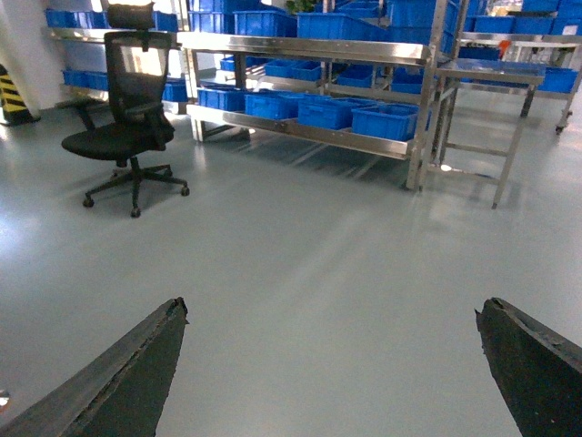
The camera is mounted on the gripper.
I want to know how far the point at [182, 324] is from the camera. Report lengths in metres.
About 0.10 metres.
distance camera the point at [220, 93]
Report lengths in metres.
About 2.79 metres.
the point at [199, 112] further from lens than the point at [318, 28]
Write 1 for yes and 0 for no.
1
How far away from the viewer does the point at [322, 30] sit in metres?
About 2.23 metres.
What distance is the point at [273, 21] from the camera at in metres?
About 2.33 metres.
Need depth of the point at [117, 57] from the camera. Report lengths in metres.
About 2.21 metres.
